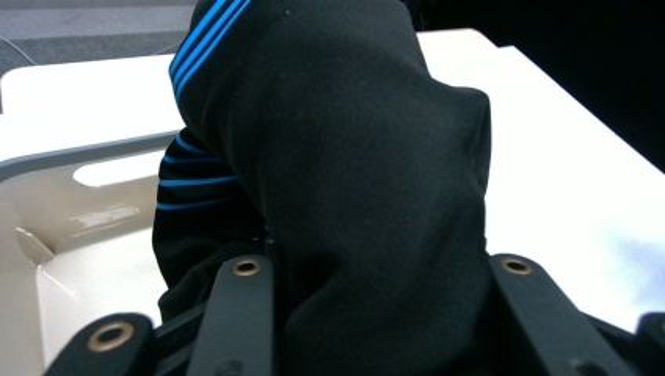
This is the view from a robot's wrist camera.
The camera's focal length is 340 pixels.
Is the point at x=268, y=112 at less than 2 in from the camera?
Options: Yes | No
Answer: No
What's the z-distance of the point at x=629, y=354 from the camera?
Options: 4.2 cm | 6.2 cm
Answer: 6.2 cm
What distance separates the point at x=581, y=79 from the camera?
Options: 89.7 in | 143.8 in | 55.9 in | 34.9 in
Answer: 34.9 in
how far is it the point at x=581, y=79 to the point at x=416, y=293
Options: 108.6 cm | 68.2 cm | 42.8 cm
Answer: 108.6 cm
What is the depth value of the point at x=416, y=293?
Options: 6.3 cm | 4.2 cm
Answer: 6.3 cm
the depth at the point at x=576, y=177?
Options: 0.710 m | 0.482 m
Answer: 0.482 m
